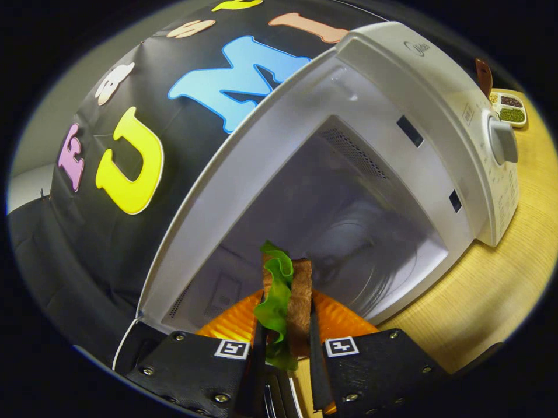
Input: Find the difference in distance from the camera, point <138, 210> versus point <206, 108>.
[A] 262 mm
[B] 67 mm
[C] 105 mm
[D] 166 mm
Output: [B] 67 mm
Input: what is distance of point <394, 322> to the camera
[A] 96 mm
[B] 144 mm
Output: [B] 144 mm
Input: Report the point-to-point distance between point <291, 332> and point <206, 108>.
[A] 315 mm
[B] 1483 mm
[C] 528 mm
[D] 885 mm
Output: [C] 528 mm
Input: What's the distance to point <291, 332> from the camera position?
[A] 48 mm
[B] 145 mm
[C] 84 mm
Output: [C] 84 mm
